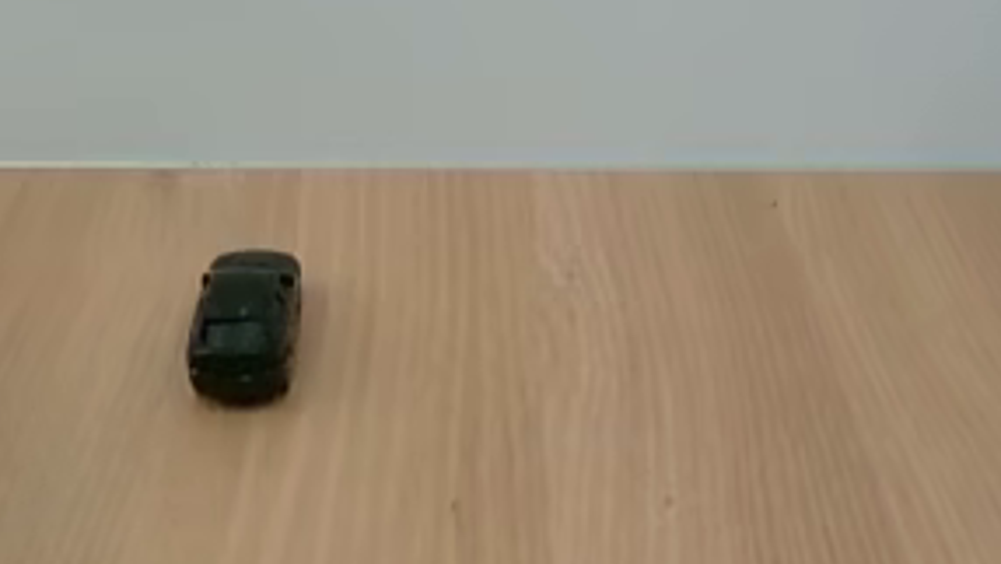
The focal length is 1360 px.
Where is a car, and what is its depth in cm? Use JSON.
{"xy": [246, 324], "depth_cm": 36.9}
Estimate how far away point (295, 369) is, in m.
0.386
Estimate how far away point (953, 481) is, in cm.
34.1
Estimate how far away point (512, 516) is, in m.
0.333
